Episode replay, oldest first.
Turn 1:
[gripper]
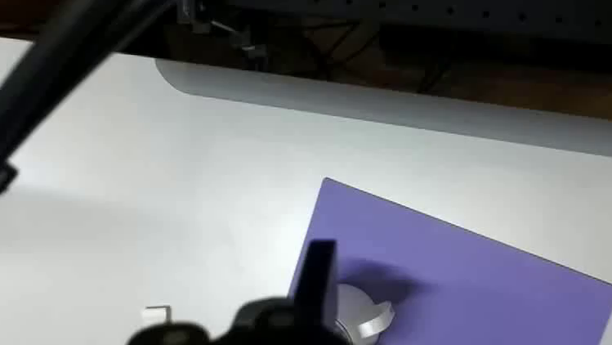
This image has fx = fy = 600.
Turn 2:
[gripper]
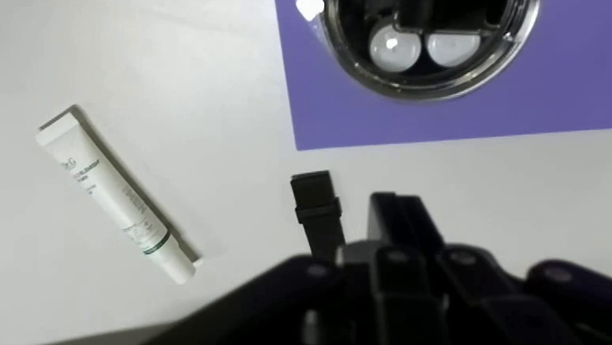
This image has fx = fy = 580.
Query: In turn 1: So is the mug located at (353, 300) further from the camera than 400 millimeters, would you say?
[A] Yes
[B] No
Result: [A] Yes
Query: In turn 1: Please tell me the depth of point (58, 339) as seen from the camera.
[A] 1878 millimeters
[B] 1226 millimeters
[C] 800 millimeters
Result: [C] 800 millimeters
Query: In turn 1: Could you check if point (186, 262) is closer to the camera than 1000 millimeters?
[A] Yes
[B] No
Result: [A] Yes
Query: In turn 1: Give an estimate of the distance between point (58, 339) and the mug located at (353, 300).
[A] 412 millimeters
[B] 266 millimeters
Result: [A] 412 millimeters
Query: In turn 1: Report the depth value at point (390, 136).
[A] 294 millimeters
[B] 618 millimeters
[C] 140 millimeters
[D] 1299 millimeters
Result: [B] 618 millimeters
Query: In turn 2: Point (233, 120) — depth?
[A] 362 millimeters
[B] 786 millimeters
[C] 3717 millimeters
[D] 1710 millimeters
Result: [A] 362 millimeters
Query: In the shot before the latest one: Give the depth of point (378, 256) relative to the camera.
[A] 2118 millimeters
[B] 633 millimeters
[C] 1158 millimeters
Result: [B] 633 millimeters
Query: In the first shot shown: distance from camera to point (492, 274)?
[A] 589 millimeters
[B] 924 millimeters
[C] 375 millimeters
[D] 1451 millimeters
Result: [A] 589 millimeters
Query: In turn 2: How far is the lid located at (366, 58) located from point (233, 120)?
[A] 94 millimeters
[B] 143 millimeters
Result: [B] 143 millimeters
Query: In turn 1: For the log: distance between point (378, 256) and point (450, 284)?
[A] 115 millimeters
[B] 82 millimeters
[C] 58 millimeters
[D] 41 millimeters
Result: [B] 82 millimeters
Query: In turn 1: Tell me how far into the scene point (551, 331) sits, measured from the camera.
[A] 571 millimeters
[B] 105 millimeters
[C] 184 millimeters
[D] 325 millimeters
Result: [A] 571 millimeters
